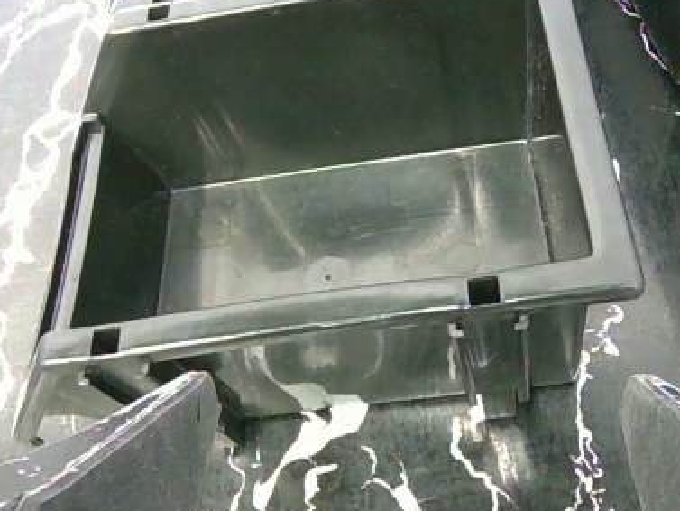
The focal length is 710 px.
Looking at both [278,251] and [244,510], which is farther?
[278,251]

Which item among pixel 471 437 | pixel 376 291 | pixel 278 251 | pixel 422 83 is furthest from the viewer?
pixel 278 251

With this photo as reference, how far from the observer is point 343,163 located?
28.0 cm

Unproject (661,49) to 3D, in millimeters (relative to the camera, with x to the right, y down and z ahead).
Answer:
(128, -82, 272)

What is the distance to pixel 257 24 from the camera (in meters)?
0.23

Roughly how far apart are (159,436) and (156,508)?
0.01 m

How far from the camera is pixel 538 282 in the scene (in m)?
0.15

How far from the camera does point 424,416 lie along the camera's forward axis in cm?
22.3

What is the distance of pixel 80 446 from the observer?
0.11m

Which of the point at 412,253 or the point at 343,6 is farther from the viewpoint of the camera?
the point at 412,253

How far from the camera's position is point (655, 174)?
250mm

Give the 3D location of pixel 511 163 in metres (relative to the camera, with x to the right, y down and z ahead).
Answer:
(0.065, -0.035, 0.263)

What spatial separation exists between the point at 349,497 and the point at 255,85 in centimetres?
13.9

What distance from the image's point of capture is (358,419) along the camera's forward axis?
0.748 ft

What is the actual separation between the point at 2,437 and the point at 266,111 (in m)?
0.15

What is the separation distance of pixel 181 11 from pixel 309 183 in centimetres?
7.9

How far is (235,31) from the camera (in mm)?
229

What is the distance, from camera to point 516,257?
24.3 cm

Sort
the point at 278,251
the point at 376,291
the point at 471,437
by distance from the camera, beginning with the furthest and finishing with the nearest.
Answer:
the point at 278,251
the point at 471,437
the point at 376,291

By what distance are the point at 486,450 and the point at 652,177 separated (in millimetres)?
119

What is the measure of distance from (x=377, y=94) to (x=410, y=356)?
0.342 feet

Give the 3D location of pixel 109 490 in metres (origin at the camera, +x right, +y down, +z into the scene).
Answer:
(-0.032, 0.033, 0.102)
